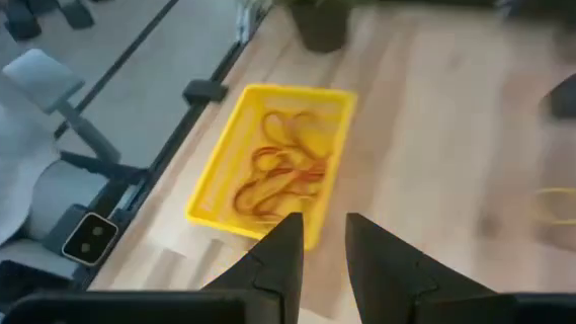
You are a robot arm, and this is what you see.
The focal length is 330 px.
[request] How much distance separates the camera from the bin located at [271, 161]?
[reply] 0.346 metres.
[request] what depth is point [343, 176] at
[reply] 0.324 metres.
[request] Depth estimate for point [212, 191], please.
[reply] 0.298 metres.
